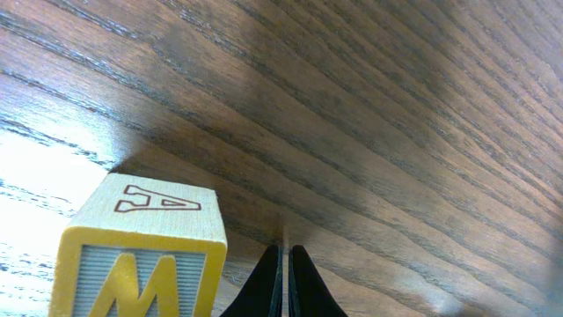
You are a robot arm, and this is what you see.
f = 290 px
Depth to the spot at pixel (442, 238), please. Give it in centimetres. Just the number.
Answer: 12.5
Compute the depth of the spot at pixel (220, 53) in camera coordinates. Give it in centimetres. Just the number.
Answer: 7.7
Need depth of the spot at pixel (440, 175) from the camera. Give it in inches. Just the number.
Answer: 4.5
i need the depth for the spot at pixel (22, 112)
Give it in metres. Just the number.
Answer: 0.066
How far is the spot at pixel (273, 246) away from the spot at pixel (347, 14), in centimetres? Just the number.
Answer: 7.7
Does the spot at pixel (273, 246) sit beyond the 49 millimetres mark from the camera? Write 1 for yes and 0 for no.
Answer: 1
